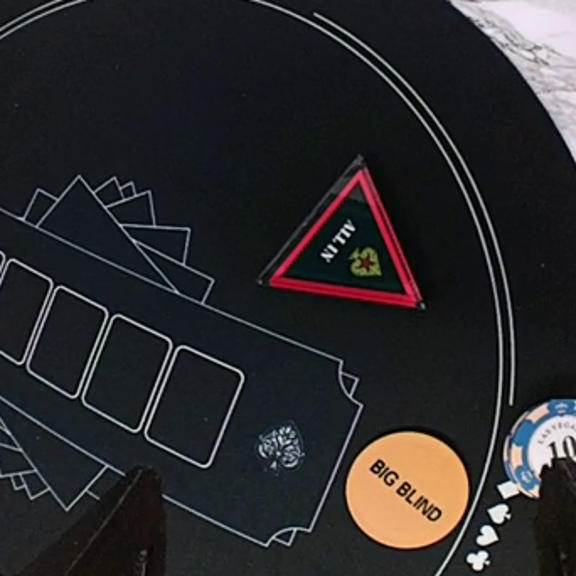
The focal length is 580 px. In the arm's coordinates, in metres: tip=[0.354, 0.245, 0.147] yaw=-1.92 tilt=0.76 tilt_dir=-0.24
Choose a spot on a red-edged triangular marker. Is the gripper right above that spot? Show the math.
Red-edged triangular marker: at (344, 253)
Spot straight below the gripper: (385, 433)
Offset right in the image: about -0.015 m
Offset up in the image: about 0.073 m
Image right, in the arm's axes = (cos(yaw), sin(yaw)) = (cos(-1.92), sin(-1.92)) = (-0.342, -0.940)
Image up, in the arm's axes = (-sin(yaw), cos(yaw)) = (0.940, -0.342)
Move = offset right * image right + offset up * image up = -0.015 * (-0.342, -0.940) + 0.073 * (0.940, -0.342) = (0.074, -0.011) m
Goal = tip + move = (0.354, 0.245) + (0.074, -0.011) = (0.428, 0.234) m
Distance to move = sqrt(0.074^2 + (-0.011)^2) = 0.075 m
Lined up (within 0.02 m)? 0.075 >= 0.02, so no
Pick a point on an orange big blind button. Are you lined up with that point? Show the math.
Orange big blind button: at (406, 484)
Spot straight below the gripper: (385, 433)
Offset right in the image: about 0.009 m
Offset up in the image: about -0.021 m
Image right, in the arm's axes = (cos(yaw), sin(yaw)) = (cos(-1.92), sin(-1.92)) = (-0.342, -0.940)
Image up, in the arm's axes = (-sin(yaw), cos(yaw)) = (0.940, -0.342)
Move = offset right * image right + offset up * image up = 0.009 * (-0.342, -0.940) + (-0.021) * (0.940, -0.342) = (-0.023, -0.001) m
Goal = tip + move = (0.354, 0.245) + (-0.023, -0.001) = (0.331, 0.244) m
Distance to move = sqrt((-0.023)^2 + (-0.001)^2) = 0.023 m
Lined up (within 0.02 m)? 0.023 >= 0.02, so no
